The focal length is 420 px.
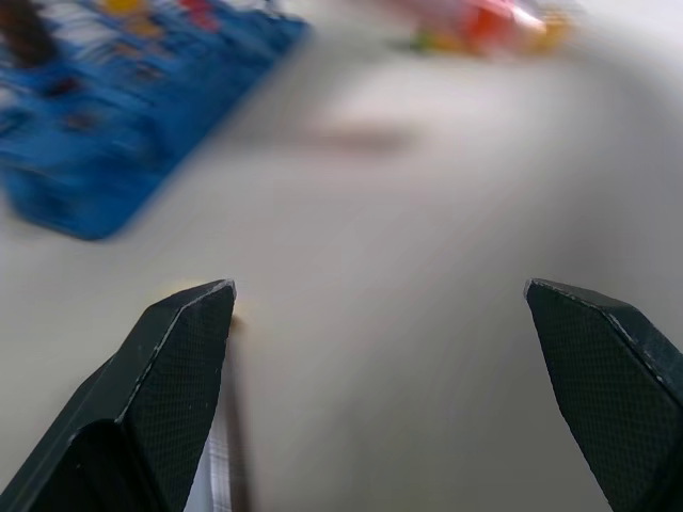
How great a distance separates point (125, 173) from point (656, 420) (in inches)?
8.69

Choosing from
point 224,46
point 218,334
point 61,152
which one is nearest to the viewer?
point 218,334

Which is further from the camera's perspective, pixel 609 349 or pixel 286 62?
pixel 286 62

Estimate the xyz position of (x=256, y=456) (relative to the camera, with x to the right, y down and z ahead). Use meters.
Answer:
(-0.026, 0.062, 0.132)

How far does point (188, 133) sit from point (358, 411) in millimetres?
181

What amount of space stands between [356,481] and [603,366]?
0.082m

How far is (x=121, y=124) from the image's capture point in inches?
7.65

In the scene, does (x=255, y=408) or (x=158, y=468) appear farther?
(x=255, y=408)

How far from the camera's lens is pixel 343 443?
13.2 centimetres

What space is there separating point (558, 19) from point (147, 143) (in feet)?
1.011

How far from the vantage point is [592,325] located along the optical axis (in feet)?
0.247

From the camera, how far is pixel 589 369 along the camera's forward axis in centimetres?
7.6

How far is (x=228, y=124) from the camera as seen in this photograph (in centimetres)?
25.9

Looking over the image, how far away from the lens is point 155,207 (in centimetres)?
21.4

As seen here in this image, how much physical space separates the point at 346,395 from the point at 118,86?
0.190 metres

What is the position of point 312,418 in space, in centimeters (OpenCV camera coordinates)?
(-0.9, 5.3, 13.8)

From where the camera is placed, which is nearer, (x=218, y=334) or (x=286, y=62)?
(x=218, y=334)

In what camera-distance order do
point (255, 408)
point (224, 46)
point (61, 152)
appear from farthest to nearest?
1. point (224, 46)
2. point (61, 152)
3. point (255, 408)

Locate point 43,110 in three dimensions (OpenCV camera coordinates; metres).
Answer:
(-0.144, -0.072, 0.202)

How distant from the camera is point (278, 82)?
28.7 centimetres

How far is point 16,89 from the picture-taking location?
0.699 ft

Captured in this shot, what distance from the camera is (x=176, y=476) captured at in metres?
0.067
